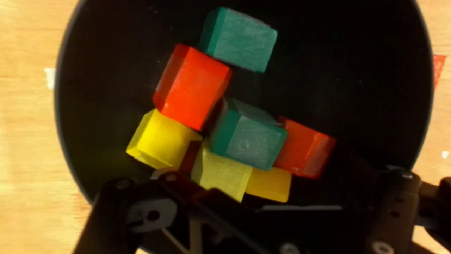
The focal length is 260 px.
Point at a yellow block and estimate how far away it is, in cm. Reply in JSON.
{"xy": [163, 139], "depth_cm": 15.4}
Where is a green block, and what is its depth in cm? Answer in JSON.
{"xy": [243, 40], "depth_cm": 13.8}
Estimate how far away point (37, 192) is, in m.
0.19
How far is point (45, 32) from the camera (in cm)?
16.7
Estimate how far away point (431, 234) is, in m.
0.12
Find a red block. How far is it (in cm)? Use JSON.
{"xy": [193, 86], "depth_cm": 14.4}
